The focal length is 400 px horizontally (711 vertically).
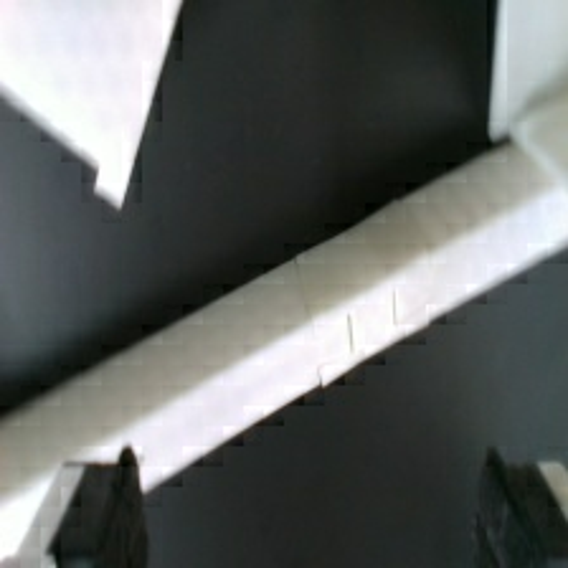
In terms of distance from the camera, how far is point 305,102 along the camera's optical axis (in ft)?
0.547

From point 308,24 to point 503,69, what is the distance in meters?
0.091

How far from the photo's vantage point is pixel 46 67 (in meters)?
0.104

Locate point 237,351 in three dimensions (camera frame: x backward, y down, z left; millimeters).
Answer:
(-164, 17, 21)

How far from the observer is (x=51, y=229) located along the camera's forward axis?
0.159m

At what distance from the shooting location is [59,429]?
16.6 cm

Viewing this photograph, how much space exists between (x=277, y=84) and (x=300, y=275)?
48 millimetres

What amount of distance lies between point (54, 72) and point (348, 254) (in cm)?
11.8

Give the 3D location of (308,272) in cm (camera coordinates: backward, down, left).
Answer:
(-17.9, -0.2, -0.9)

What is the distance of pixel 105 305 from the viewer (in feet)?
0.568

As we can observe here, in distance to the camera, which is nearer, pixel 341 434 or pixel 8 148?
pixel 8 148

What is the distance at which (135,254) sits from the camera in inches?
6.67

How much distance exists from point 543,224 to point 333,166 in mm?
93

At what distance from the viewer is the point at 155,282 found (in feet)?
0.575

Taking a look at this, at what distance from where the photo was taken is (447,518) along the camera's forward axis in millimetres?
276

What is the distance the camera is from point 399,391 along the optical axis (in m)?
0.230

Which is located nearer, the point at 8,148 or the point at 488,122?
the point at 8,148

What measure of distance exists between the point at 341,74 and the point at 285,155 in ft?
0.098

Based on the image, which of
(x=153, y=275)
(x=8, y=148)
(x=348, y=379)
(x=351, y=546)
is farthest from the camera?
(x=351, y=546)

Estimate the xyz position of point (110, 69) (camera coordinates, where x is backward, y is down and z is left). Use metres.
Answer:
(-0.107, -0.031, 0.047)

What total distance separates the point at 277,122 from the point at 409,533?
19.0 cm

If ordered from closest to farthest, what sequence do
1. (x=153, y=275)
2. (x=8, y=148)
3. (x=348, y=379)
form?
(x=8, y=148) < (x=153, y=275) < (x=348, y=379)
